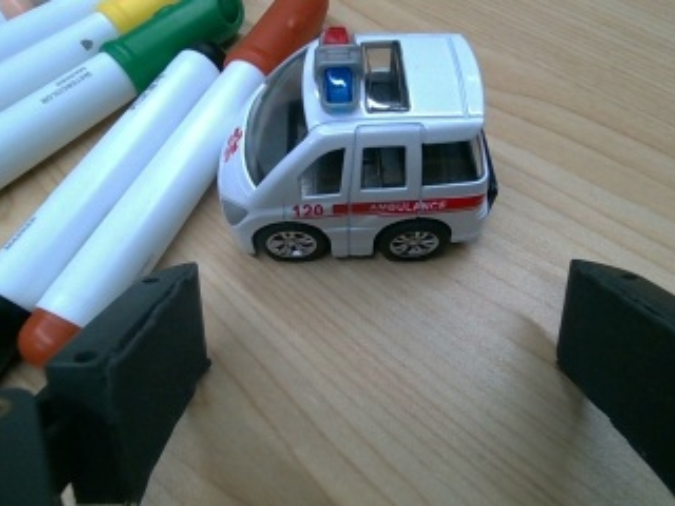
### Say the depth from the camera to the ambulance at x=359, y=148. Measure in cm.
Roughly 8.7 cm from the viewpoint.

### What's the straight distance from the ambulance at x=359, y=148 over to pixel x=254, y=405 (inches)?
My estimate is 2.3 in.

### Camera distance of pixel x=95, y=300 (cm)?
9.6 cm.

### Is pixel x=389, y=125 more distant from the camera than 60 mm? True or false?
true

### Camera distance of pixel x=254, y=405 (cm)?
Close to 9.7 cm.

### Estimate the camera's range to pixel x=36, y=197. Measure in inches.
Estimated at 4.8 in.

